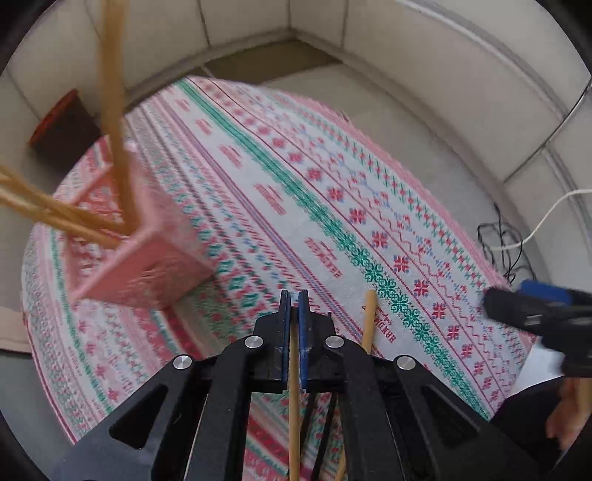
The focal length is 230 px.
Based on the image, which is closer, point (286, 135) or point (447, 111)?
point (286, 135)

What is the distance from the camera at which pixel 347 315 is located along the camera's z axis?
0.170 meters

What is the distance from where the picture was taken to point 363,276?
0.180 meters

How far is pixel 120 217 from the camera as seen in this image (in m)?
0.120

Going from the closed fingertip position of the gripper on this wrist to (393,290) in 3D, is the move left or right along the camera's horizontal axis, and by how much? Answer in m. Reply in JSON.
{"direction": "right", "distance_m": 0.081}

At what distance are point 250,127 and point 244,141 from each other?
25 mm

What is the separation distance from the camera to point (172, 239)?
10.6 cm

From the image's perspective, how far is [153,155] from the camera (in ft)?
0.744

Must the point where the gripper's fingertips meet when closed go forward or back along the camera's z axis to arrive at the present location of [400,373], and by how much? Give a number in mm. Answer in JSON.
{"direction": "back", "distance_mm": 74}

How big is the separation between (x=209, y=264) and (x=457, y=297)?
22.3cm

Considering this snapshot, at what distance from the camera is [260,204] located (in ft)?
0.667

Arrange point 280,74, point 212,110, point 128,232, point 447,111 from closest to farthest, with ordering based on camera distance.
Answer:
point 128,232, point 212,110, point 447,111, point 280,74

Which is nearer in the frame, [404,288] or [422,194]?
[404,288]

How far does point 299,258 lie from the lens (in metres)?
0.186

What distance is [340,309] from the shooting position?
17.2 centimetres

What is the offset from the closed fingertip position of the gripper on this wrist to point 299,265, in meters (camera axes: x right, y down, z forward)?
(0.003, -0.015, 0.053)

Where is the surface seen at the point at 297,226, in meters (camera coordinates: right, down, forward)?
(0.001, -0.013, 0.195)

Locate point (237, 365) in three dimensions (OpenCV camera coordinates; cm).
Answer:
(-1.8, 3.8, 6.1)

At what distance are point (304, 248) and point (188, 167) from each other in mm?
155

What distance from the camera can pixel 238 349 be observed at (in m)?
0.069

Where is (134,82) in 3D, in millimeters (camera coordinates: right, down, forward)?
(-689, -678, 599)

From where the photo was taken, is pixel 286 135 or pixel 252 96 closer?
pixel 286 135

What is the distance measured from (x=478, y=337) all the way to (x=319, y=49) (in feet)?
3.835

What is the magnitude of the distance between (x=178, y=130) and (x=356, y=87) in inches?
27.73

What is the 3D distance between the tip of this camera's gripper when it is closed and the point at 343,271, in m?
0.066

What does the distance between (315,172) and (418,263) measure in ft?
0.424

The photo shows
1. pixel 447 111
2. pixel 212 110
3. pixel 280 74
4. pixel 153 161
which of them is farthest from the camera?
pixel 280 74
